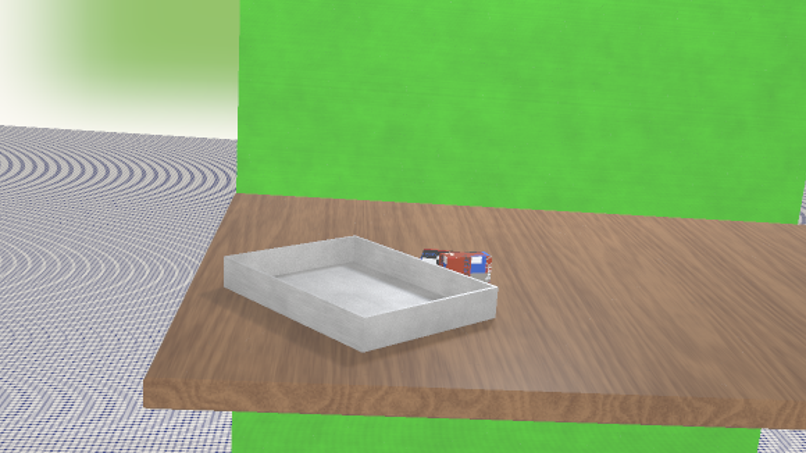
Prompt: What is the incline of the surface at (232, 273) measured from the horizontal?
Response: 90 degrees

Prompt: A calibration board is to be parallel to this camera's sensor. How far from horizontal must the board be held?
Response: 76 degrees

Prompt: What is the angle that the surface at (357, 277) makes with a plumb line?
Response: 90 degrees

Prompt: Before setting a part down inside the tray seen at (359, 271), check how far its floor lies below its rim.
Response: 0.032 meters

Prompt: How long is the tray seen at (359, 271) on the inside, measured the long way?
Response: 0.236 meters

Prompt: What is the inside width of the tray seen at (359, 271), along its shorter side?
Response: 0.183 meters

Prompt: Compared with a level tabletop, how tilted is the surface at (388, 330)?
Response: 90 degrees

